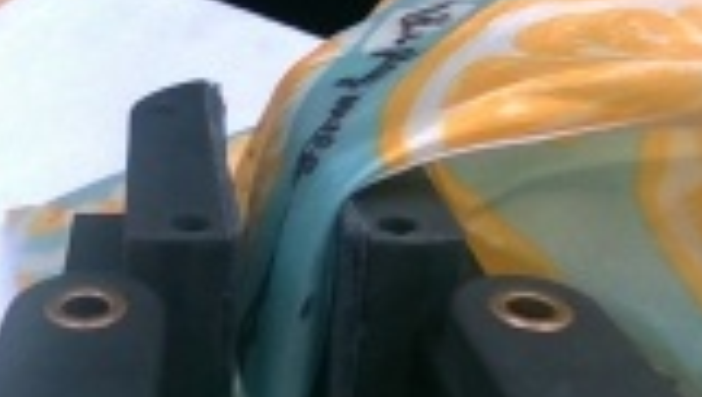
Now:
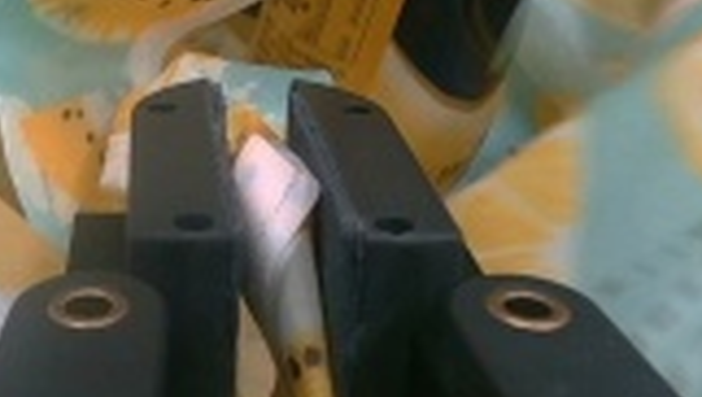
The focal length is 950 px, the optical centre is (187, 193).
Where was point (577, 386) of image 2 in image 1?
on the gripper
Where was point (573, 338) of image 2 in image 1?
on the gripper
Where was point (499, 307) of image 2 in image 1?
on the gripper
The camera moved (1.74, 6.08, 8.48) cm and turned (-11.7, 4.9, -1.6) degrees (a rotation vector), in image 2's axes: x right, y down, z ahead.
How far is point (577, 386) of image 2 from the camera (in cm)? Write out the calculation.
Same point in image 1: it moves with the camera, so can't triangulate
Depth by eye ≈ 6.7 cm
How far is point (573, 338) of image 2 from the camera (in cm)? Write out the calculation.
Same point in image 1: it moves with the camera, so can't triangulate
Depth by eye ≈ 7.3 cm
